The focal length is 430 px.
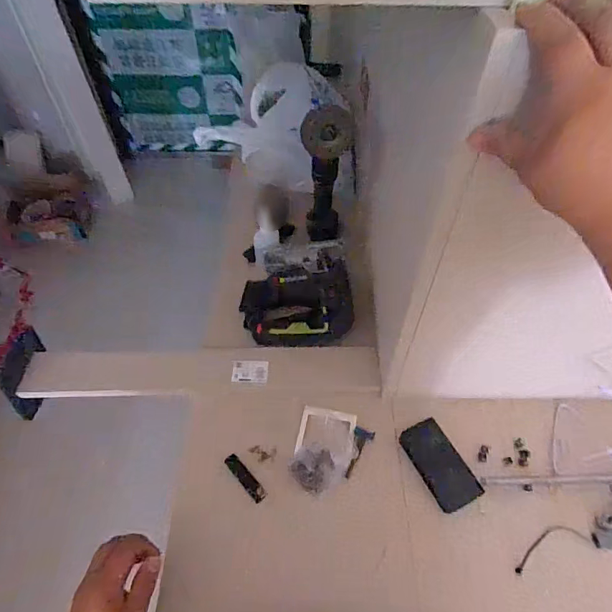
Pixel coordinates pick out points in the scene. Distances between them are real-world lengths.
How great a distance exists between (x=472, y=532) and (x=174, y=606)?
1.373 feet

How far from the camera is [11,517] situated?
1.714 ft

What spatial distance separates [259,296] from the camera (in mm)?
807

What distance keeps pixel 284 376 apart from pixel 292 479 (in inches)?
6.75

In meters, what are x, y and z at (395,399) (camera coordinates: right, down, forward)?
(0.151, 0.158, 0.736)

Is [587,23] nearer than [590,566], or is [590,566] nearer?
[587,23]

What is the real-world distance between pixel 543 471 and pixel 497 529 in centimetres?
12.3

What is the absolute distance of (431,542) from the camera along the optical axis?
0.61 meters

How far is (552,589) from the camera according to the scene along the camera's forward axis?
582 millimetres

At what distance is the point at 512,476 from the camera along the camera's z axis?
0.67 meters

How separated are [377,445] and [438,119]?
0.65 m

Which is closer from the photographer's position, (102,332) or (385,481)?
(385,481)

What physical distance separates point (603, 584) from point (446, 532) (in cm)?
21.0

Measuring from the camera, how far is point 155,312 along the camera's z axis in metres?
0.87

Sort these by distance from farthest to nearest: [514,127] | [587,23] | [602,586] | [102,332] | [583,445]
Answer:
[102,332] > [583,445] > [602,586] > [514,127] > [587,23]

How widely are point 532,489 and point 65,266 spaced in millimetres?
808

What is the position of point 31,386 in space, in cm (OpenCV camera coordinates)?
(-42.1, 12.3, 66.6)

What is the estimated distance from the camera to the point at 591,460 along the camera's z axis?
67.3 cm

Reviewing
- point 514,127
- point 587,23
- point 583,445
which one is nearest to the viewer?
point 587,23

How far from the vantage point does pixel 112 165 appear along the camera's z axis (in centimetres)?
76.7

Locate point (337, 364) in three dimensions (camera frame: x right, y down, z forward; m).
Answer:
(0.057, 0.104, 0.773)

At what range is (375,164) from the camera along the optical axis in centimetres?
103.7
